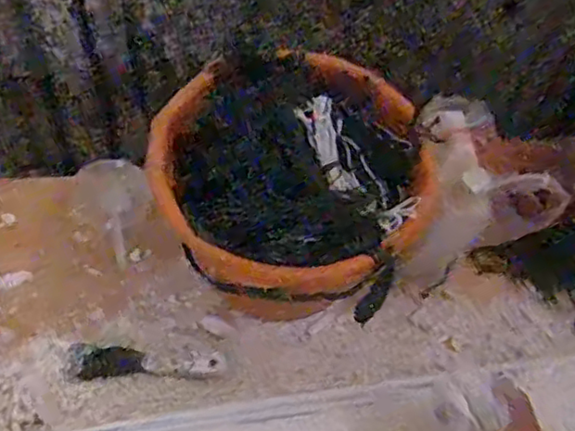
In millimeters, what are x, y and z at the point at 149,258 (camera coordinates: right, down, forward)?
(-167, 52, 775)

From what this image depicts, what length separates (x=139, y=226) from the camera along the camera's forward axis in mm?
785

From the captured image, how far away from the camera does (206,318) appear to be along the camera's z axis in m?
0.742

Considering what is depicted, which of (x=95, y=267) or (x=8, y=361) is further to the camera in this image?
(x=95, y=267)

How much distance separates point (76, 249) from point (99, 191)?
8.1 centimetres

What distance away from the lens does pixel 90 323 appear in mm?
740

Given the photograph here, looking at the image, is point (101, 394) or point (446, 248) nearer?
point (101, 394)

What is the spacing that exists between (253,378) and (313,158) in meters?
0.247

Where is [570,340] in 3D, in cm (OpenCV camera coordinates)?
(33.9, 15.1, 78.4)

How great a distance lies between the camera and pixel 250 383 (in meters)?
0.696

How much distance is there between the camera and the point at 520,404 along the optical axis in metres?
0.549

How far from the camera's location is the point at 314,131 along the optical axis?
66.5 centimetres

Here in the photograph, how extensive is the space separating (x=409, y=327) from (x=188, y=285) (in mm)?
267

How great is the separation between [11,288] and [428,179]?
0.499m

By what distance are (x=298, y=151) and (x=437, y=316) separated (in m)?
0.269

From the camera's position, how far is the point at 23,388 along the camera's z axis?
0.674 metres

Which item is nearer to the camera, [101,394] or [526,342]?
[101,394]

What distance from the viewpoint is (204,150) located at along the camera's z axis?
0.679 m

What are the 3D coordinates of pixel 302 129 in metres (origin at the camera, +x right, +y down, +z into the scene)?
(0.015, -0.088, 0.674)

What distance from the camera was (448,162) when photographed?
0.740m

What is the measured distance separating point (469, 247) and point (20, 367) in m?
0.530
